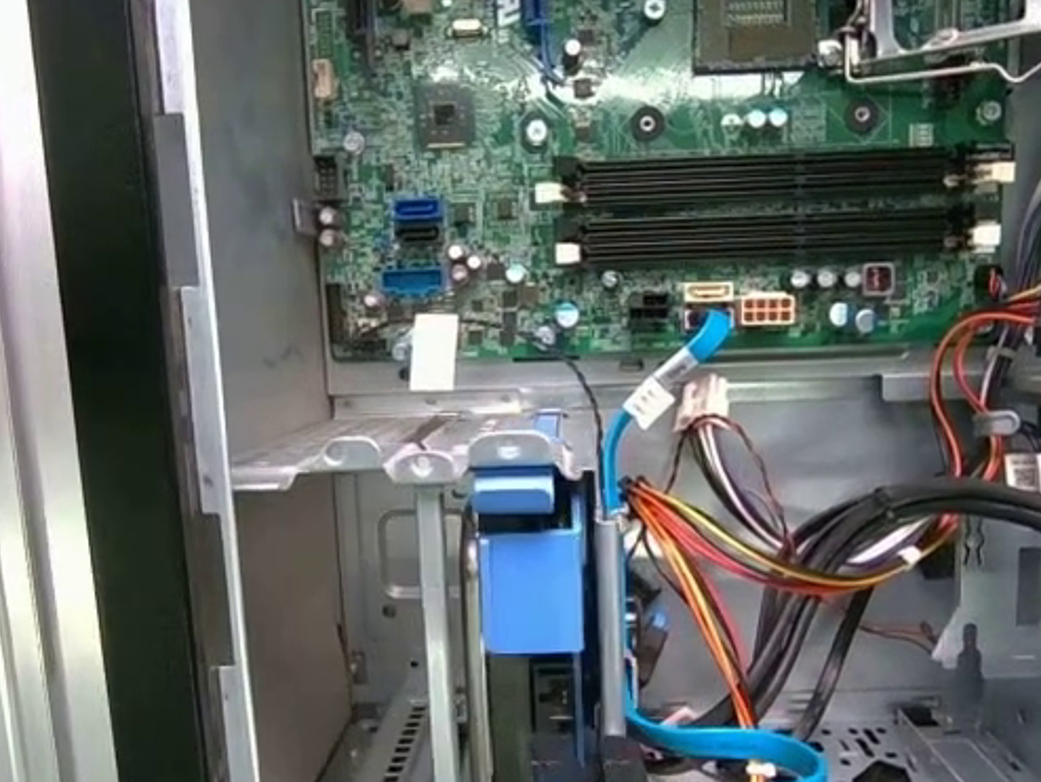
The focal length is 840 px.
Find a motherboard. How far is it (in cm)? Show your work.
Location: (593, 142)
Endpoints: (312, 146), (1006, 137)
Span in pixels = √((1006 - 312)² + (146 - 137)²) = 694 px
True span ≈ 24.6 cm
Depth = focal length · true span / span in pixels = 840 · 24.6 / 694 = 29.8 cm
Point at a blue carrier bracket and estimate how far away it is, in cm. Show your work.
Location: (532, 542)
Endpoints: (527, 466), (527, 654)
Span in pixels = 654 - 466 = 188 px
True span ≈ 4.0 cm
Depth = focal length · true span / span in pixels = 840 · 4.0 / 188 = 17.9 cm
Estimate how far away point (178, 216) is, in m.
0.157
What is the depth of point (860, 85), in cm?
28.9
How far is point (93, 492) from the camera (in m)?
0.160
